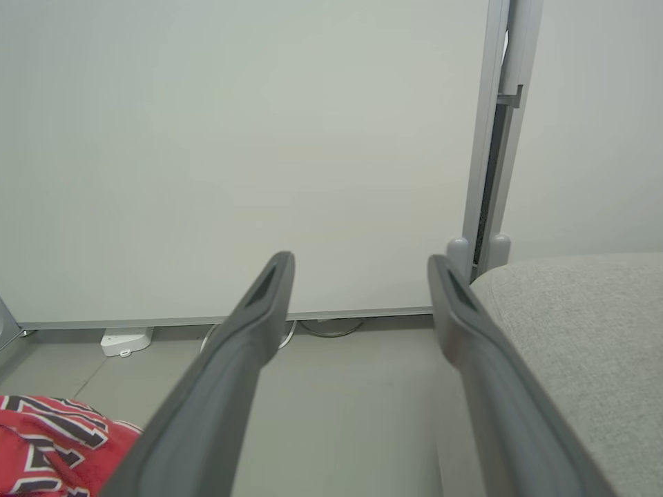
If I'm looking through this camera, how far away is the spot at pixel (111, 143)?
Close to 559 mm.

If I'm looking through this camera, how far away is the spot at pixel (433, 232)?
Close to 605 mm.

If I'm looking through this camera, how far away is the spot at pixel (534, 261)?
Close to 358 mm.

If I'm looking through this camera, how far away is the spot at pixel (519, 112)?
Close to 497 mm.

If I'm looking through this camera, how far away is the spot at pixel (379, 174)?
Close to 558 mm.

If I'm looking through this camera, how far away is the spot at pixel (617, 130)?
Close to 493 mm.

